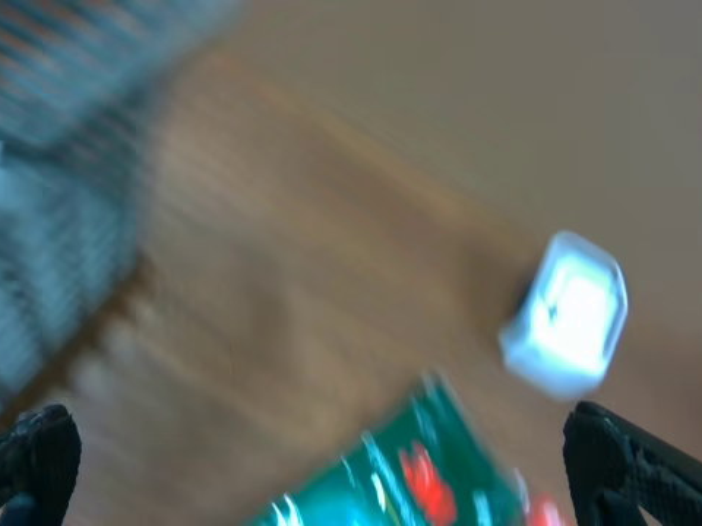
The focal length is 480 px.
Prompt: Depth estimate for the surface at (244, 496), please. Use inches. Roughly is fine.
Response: Close to 15 inches.

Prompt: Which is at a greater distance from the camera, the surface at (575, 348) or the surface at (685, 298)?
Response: The surface at (685, 298), by depth.

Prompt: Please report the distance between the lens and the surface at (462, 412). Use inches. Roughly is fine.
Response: Around 19 inches.

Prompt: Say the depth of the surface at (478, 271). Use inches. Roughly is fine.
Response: The camera is 23 inches from the surface at (478, 271).

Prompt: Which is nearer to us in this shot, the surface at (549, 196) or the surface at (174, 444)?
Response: the surface at (174, 444)

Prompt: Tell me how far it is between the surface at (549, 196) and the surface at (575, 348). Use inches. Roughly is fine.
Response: roughly 8 inches

